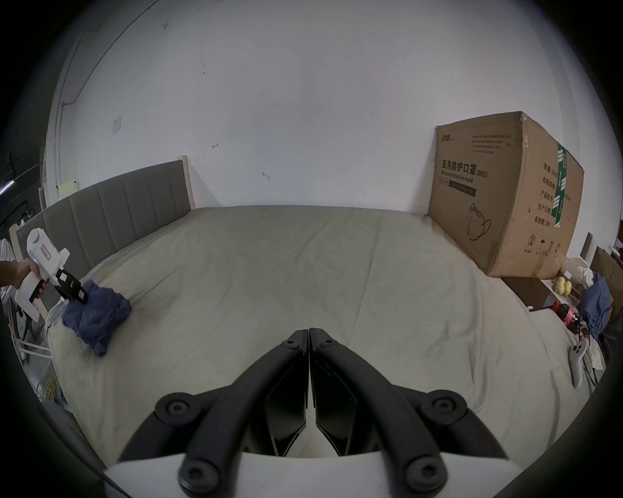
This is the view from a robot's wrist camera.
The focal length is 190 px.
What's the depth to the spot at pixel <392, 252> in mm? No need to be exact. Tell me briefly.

529 millimetres from the camera.

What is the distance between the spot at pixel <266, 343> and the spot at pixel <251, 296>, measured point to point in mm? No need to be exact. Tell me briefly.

~124 millimetres

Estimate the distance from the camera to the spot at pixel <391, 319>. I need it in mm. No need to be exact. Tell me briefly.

The depth is 311 millimetres.

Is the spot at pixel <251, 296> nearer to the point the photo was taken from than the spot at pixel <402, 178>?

yes

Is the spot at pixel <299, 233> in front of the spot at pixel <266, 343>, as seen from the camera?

no

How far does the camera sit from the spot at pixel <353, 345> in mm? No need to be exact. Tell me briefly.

The depth is 270 millimetres.

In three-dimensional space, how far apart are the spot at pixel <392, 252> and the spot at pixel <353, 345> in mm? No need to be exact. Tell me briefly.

345 millimetres or so.

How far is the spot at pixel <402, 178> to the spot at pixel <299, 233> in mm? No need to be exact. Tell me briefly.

Estimated: 652 millimetres.

